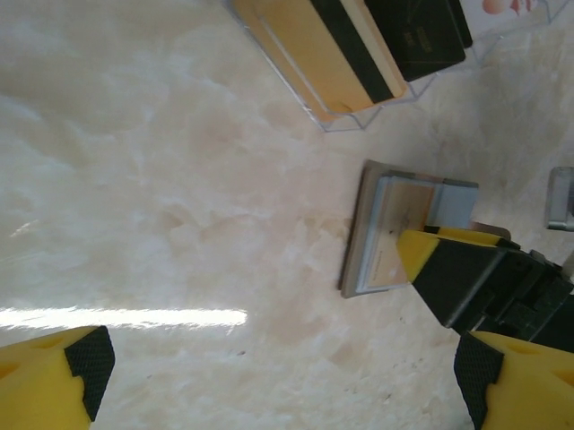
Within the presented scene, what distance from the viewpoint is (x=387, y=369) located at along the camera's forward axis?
354 mm

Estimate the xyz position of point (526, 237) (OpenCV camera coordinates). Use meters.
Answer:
(0.324, 0.026, 0.462)

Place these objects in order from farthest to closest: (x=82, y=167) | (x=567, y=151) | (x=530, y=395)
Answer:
(x=567, y=151)
(x=82, y=167)
(x=530, y=395)

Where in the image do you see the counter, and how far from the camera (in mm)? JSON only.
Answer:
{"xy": [134, 178], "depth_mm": 174}

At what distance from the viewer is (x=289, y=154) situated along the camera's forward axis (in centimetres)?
22.1

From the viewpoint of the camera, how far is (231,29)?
18.1 centimetres

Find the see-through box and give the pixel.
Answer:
[341, 62]

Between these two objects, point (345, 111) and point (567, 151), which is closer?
point (345, 111)

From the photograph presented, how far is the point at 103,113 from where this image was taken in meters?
0.159

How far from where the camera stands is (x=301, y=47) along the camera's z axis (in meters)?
0.183

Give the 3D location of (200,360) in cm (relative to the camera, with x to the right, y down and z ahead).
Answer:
(-5.2, 9.1, 22.5)

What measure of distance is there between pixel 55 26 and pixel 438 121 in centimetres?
27.0

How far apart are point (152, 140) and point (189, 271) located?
0.077 metres

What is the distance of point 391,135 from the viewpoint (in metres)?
0.267

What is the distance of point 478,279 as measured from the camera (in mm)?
213

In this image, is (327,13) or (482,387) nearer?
(482,387)

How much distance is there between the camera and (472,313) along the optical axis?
0.220 meters

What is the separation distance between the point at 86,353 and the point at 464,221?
0.334 meters

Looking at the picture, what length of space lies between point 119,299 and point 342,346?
0.193 meters
